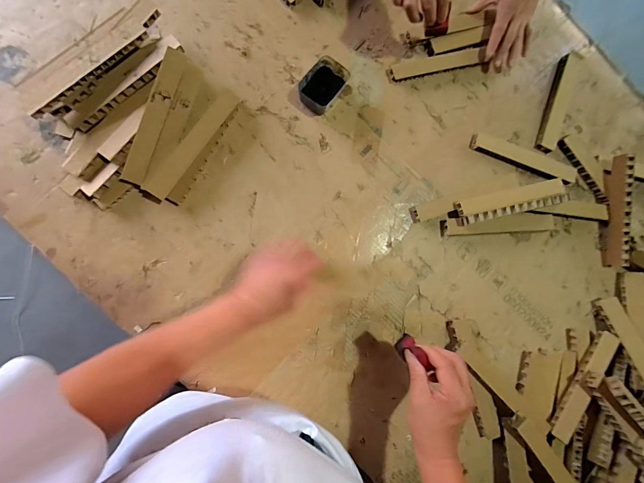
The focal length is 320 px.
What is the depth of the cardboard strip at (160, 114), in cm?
48.1
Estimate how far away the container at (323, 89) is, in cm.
54.0
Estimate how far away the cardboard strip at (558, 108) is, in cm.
58.8
